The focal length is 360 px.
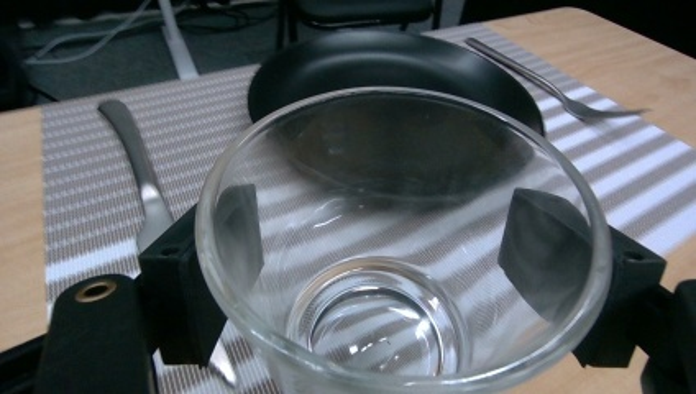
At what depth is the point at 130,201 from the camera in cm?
21.3

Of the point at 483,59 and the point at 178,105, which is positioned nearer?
the point at 178,105

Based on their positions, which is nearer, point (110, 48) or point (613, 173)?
point (613, 173)

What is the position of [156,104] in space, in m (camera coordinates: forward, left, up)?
(0.277, 0.150, 0.073)

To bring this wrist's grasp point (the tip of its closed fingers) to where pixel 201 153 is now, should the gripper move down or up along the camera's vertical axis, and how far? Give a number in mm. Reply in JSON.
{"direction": "up", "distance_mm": 38}

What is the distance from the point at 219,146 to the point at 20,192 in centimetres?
11.7

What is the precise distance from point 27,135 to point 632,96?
1.668 ft

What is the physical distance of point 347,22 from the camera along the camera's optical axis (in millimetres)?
907

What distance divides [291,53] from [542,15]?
0.362 metres

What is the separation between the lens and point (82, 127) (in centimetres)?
25.2

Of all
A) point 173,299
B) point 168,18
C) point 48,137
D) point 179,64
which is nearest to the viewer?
point 173,299

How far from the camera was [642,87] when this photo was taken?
1.158ft

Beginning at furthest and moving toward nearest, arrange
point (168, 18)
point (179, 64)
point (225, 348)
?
point (168, 18), point (179, 64), point (225, 348)

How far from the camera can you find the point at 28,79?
1308 millimetres

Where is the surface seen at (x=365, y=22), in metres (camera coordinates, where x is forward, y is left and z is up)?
(0.918, -0.044, 0.453)

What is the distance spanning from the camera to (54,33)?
1577 mm

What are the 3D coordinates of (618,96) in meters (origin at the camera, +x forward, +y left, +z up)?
(0.339, -0.259, 0.097)

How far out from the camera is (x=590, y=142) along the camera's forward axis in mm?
286

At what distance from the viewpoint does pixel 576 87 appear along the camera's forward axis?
34.4cm

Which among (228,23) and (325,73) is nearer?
(325,73)

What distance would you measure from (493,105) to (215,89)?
0.227 meters

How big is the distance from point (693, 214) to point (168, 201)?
1.131ft

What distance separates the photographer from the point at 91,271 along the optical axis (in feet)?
0.593

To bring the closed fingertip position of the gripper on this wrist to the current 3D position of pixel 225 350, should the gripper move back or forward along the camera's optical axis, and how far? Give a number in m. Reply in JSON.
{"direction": "forward", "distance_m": 0.047}

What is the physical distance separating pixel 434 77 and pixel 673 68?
293mm

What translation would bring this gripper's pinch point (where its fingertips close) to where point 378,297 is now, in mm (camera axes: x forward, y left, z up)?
(13, -1, -28)

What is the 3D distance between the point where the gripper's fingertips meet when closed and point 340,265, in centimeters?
2.6
